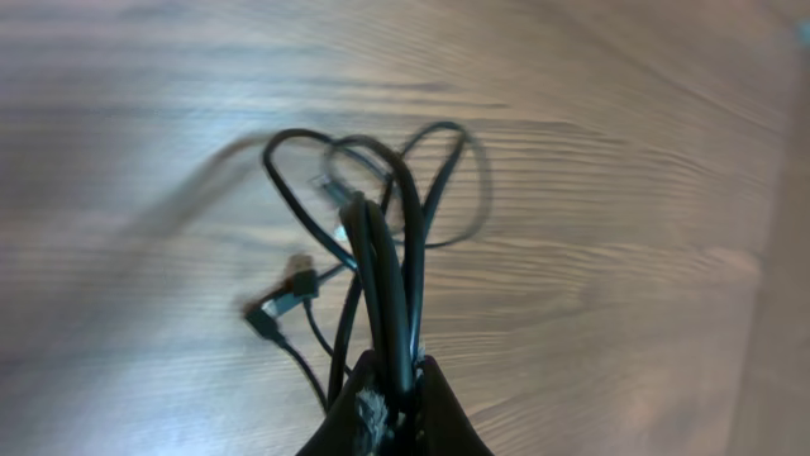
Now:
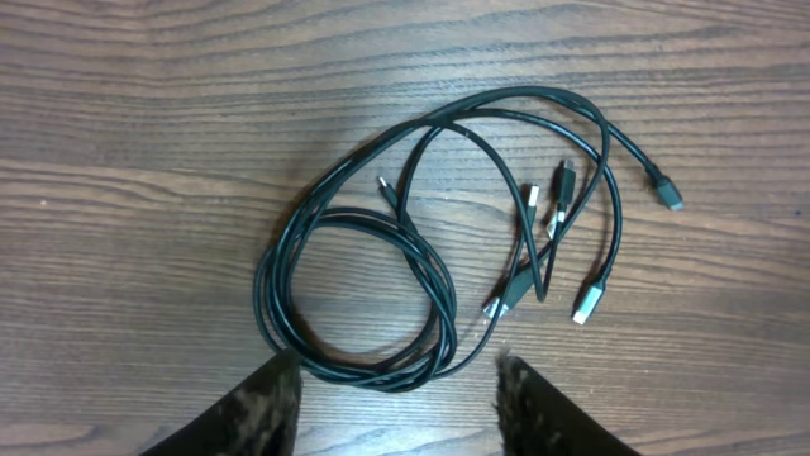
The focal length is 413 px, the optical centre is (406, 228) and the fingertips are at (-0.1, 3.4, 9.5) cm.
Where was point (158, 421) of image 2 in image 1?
out of view
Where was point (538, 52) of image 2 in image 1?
[283, 89]
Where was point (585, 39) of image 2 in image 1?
[325, 82]
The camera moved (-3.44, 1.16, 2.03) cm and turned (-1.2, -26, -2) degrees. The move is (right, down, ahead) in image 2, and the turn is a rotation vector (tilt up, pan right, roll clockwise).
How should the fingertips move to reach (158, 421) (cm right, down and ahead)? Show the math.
Same point in image 1: out of view, so can't triangulate
Estimated depth ≈ 26.2 cm
Right of the camera ≈ -15.9 cm
Down from the camera ≈ 12.4 cm
From the fingertips = (right, down, depth) − fingertips = (-15.9, 12.4, 26.2) − (-0.1, 3.4, 9.5) = (-15.8, 9.0, 16.7) cm
Would closing now pinch that exact spot? no
